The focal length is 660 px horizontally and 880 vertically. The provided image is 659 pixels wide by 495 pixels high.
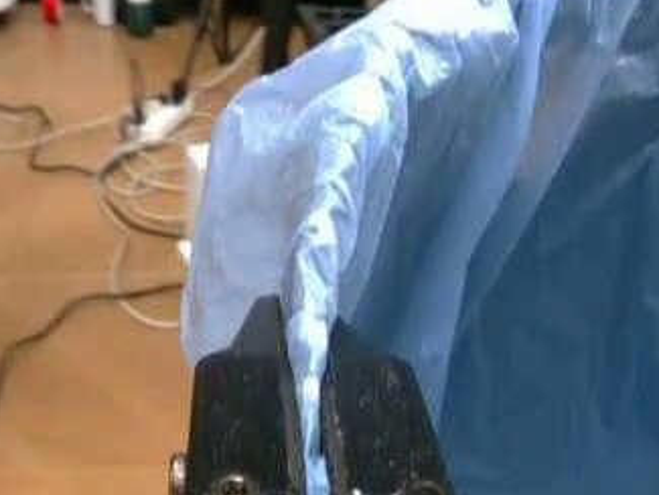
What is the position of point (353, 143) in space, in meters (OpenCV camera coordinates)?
(0.004, -0.013, 0.115)

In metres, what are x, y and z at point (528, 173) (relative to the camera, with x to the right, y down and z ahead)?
(0.050, -0.014, 0.179)

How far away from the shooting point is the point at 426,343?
18.6 cm

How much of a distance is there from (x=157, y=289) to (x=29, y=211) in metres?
0.357

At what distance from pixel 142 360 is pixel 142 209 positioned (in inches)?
15.79

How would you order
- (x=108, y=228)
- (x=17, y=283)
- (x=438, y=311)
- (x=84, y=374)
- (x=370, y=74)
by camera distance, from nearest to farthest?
1. (x=370, y=74)
2. (x=438, y=311)
3. (x=84, y=374)
4. (x=17, y=283)
5. (x=108, y=228)

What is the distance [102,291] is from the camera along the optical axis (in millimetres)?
1081

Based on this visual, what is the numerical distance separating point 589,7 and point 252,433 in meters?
0.115

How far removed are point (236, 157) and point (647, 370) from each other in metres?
0.138

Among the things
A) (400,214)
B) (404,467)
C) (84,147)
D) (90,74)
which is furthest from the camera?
(90,74)

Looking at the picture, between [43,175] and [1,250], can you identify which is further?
[43,175]

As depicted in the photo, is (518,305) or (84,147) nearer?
(518,305)

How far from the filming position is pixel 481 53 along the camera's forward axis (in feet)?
0.470

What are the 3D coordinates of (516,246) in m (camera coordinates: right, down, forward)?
(0.051, 0.000, 0.192)

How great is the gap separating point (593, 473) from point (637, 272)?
0.052 m

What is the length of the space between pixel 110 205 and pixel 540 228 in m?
1.221

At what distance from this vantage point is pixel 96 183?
53.78 inches

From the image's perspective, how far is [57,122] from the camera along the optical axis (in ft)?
5.250

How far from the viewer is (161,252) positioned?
1.188 m

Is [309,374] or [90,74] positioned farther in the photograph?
[90,74]

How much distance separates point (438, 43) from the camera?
0.452 feet

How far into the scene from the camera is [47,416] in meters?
0.843

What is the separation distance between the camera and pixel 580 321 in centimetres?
20.3
